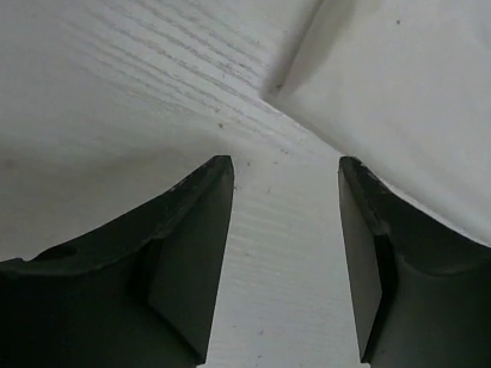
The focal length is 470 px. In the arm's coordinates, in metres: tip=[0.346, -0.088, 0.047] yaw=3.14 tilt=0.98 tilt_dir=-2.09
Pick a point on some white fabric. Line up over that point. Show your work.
White fabric: at (478, 60)
Where the gripper would land: (234, 154)
Offset right in the image: about 0.149 m
Offset up in the image: about 0.038 m
Image right, in the arm's axes = (cos(yaw), sin(yaw)) = (cos(3.14), sin(3.14)) = (-1.000, 0.002)
Image up, in the arm's axes = (-sin(yaw), cos(yaw)) = (-0.002, -1.000)
Move = offset right * image right + offset up * image up = 0.149 * (-1.000, 0.002) + 0.038 * (-0.002, -1.000) = (-0.149, -0.038) m
New position = tip + move = (0.346, -0.088) + (-0.149, -0.038) = (0.197, -0.126) m
Distance to move = sqrt((-0.149)^2 + (-0.038)^2) = 0.154 m
Already lined up (within 0.02 m)? 0.154 >= 0.02, so no
